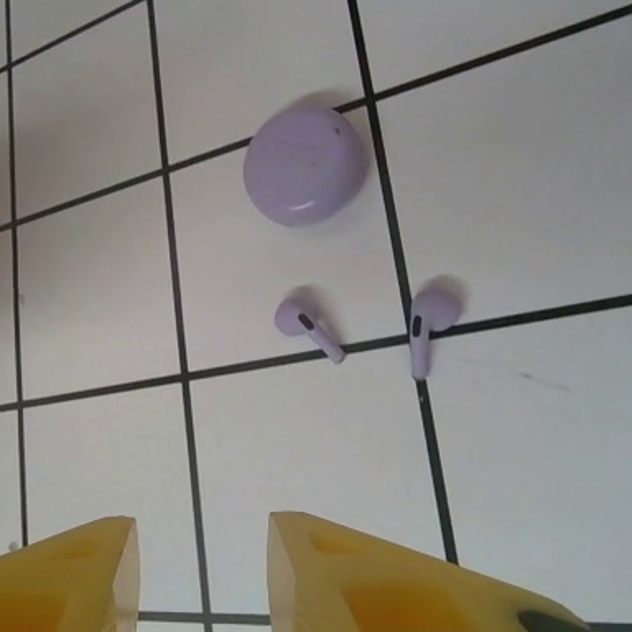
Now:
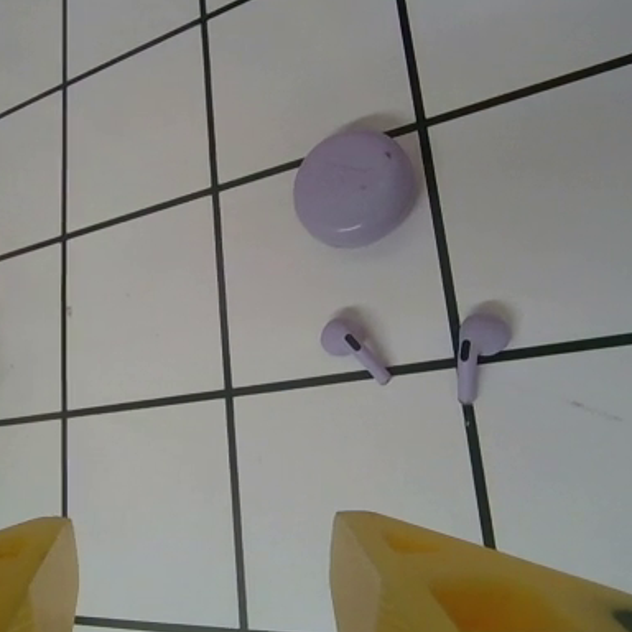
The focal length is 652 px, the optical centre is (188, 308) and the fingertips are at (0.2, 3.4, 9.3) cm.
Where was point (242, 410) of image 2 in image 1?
[199, 394]
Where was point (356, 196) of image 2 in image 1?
[306, 173]
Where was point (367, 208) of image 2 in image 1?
[318, 185]
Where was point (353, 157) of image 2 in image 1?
[302, 133]
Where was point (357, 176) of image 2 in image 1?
[307, 153]
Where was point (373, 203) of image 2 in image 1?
[323, 180]
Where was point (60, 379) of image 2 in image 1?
[14, 369]
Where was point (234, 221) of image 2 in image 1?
[185, 202]
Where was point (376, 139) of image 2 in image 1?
[324, 115]
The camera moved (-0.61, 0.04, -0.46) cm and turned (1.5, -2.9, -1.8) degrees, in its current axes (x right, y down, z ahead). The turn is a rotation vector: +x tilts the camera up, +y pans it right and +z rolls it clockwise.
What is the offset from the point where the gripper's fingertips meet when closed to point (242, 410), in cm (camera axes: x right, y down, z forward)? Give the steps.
Match in image 1: (199, 394)
Lens distortion: small
With the camera's turn undone = (199, 394) rotated by (-1.5, 2.9, 1.8) degrees = (229, 412)
Shift in x = 229 - 242 = -13 px
Pixels from centre = 229 - 188 = 41 px
Depth = (focal length · move right - pixels from centre · move ahead) / shift = (652 · (-0.61) - 41 · (-0.46)) / (-13) = (-397.72 - (-18.86)) / (-13) = -378.86 / (-13) = 29.1 cm
Right of the camera = (x - centre x) · depth / focal length = (242 - 188) · 29.1 / 652 = 2.4 cm
Down from the camera = (y - centre y) · depth / focal length = (410 - 308) · 29.1 / 652 = 4.6 cm
Offset = (right, down, depth) - fingertips = (2.4, 4.6, 29.1) - (0.2, 3.4, 9.3) = (2.2, 1.2, 19.8) cm
Would closing now pinch that exact spot? no
